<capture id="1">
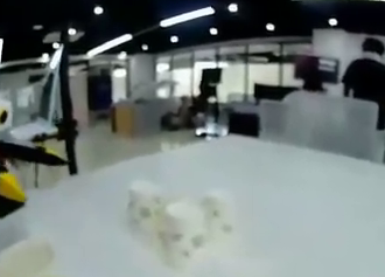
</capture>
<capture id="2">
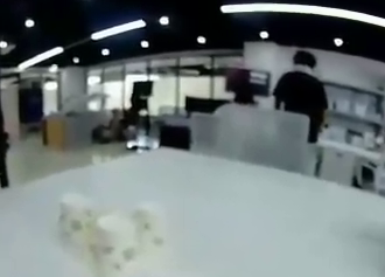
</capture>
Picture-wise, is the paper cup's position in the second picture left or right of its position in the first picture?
Left.
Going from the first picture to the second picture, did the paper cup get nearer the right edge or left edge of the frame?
Left edge.
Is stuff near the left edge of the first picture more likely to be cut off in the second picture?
Yes.
